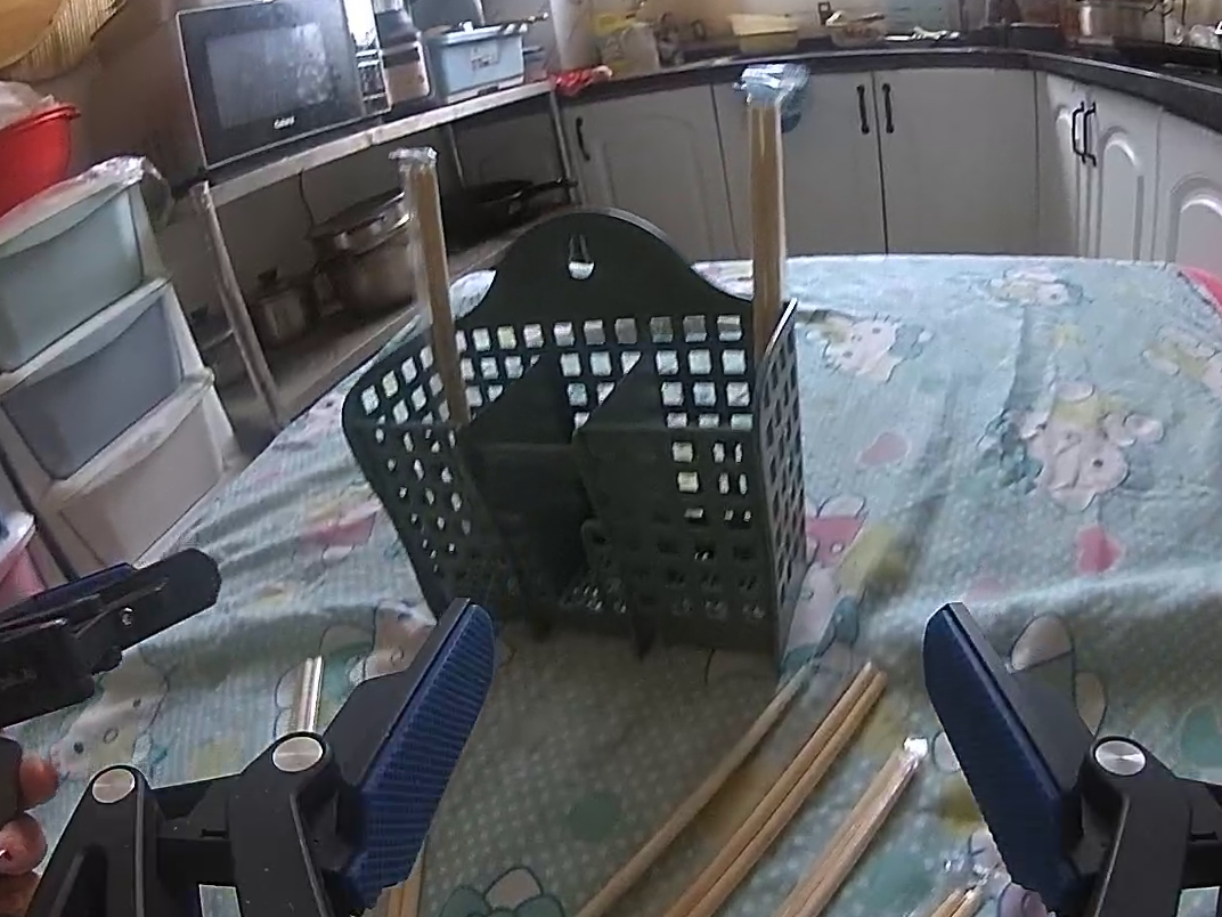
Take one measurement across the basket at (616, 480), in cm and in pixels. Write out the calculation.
Actual size ≈ 17.3 cm
Edges: (568, 626), (589, 211)
Size in pixels = sqrt((589 - 568)^2 + (626 - 211)^2) = 416 px
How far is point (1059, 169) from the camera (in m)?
1.360
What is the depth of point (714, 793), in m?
0.214
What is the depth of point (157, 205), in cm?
73.0
